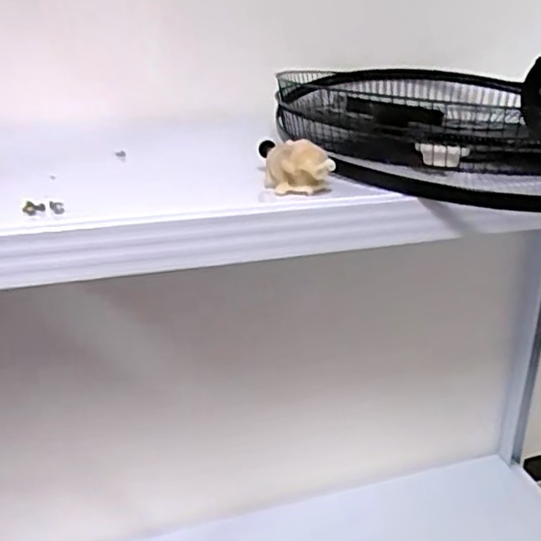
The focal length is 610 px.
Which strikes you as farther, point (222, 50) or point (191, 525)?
point (191, 525)

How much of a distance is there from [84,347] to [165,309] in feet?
0.472

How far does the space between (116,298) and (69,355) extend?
137 mm

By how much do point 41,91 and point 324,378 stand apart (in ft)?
2.745

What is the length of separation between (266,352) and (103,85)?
2.083ft

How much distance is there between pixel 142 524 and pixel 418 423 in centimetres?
59.3

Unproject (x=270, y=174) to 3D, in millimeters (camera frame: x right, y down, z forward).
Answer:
(0, -96, 609)

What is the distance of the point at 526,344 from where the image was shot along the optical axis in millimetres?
1267

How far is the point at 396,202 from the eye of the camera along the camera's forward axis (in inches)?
23.76

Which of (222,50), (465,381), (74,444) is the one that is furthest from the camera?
(465,381)

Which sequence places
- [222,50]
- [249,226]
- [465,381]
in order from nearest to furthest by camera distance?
[249,226], [222,50], [465,381]

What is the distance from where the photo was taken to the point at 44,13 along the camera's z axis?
1.064 metres

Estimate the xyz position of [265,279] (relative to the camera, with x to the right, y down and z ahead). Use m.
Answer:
(-0.007, 0.014, 1.045)

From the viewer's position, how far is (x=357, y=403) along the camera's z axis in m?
1.280

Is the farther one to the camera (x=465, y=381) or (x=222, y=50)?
(x=465, y=381)

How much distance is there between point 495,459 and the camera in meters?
1.358

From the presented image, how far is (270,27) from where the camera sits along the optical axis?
843 mm

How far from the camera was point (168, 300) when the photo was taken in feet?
3.394

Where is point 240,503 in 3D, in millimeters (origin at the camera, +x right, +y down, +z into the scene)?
(-57, 467, 1262)

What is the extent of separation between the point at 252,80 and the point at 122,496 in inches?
31.46

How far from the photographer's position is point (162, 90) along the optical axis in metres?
1.178

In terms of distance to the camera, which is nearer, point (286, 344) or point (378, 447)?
point (286, 344)

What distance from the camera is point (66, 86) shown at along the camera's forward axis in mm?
1291
